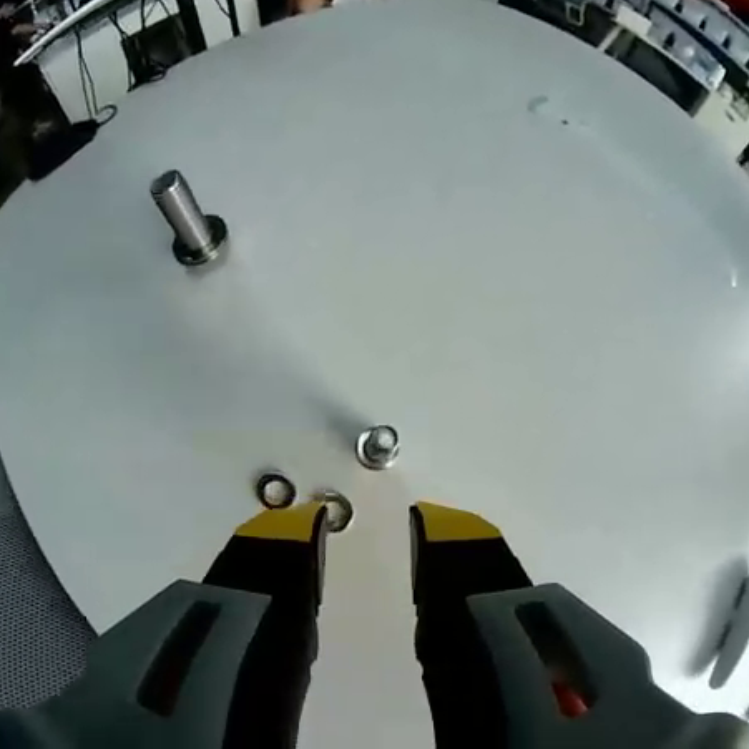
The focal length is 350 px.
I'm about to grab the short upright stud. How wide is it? 2.0 centimetres
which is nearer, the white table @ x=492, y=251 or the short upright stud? The short upright stud
